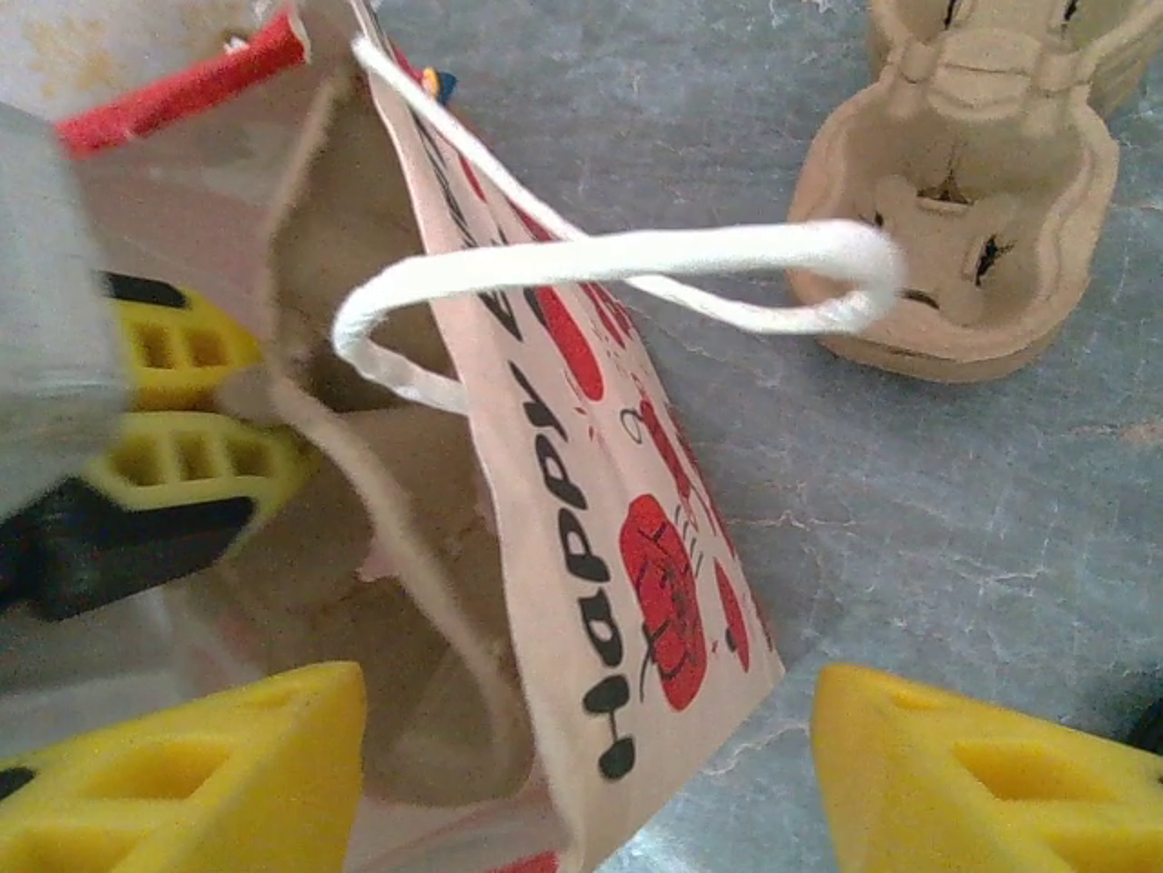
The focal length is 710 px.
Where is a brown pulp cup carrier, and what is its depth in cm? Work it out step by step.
Position in the image: (978, 153)
Endpoints: (825, 124), (1105, 210)
Size in pixels = √((1105 − 825)² + (210 − 124)²) = 293 px
Real size ≈ 10.2 cm
Depth = focal length × real size / size in pixels = 710 × 10.2 / 293 = 24.7 cm
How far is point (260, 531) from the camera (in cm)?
19.1
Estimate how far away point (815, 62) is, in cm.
38.4
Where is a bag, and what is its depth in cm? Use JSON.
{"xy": [442, 577], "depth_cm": 13.3}
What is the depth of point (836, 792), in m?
0.086
